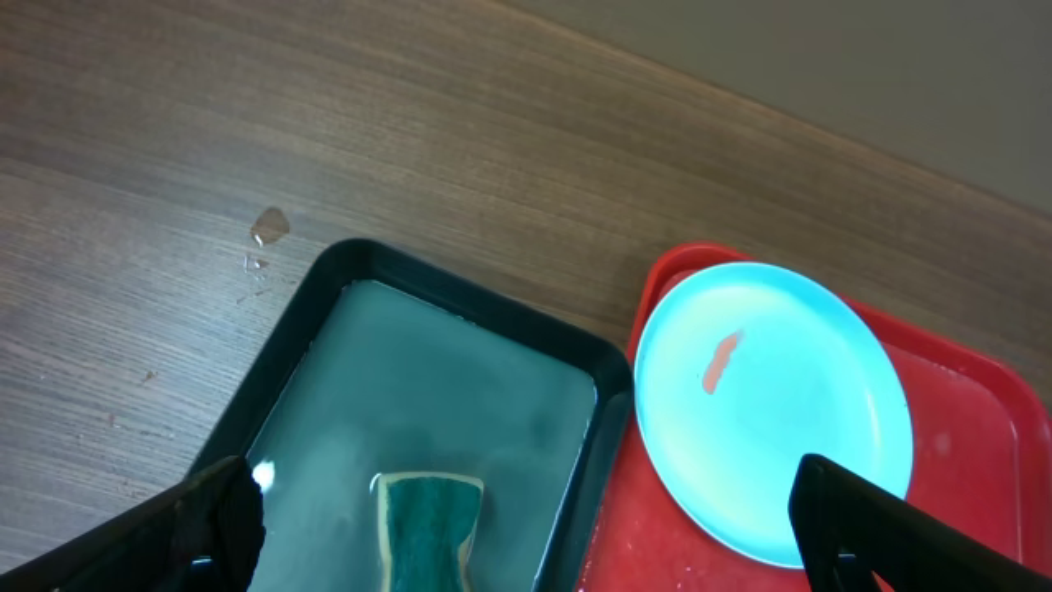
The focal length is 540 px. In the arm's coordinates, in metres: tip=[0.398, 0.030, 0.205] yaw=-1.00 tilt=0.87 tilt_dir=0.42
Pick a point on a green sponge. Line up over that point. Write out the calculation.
Green sponge: pixel (429, 500)
Spot straight below the gripper: (457, 506)
Error right in the picture ≈ -0.014 m
Error up in the picture ≈ 0.002 m
Picture right, in the arm's axes = (cos(yaw), sin(yaw)) = (cos(-1.00), sin(-1.00)) = (0.540, -0.841)
Picture up, in the arm's axes = (-sin(yaw), cos(yaw)) = (0.841, 0.540)
Move = error right × picture right + error up × picture up = -0.014 × (0.540, -0.841) + 0.002 × (0.841, 0.540) = (-0.006, 0.013) m
Goal = tip + move = (0.398, 0.030) + (-0.006, 0.013) = (0.392, 0.043) m
Distance to move = √((-0.006)² + 0.013²) = 0.014 m
Lined up already (within 0.02 m)? 0.014 < 0.02, so yes
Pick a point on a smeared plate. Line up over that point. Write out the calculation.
Smeared plate: pixel (753, 336)
Spot straight below the gripper: (457, 506)
Error right in the picture ≈ 0.193 m
Error up in the picture ≈ 0.109 m
Picture right, in the arm's axes = (cos(yaw), sin(yaw)) = (cos(-1.00), sin(-1.00)) = (0.540, -0.841)
Picture up, in the arm's axes = (-sin(yaw), cos(yaw)) = (0.841, 0.540)
Move = error right × picture right + error up × picture up = 0.193 × (0.540, -0.841) + 0.109 × (0.841, 0.540) = (0.196, -0.103) m
Goal = tip + move = (0.398, 0.030) + (0.196, -0.103) = (0.594, -0.073) m
Distance to move = √(0.196² + (-0.103)²) = 0.221 m
Lined up already (within 0.02 m)? 0.221 ≥ 0.02, so no
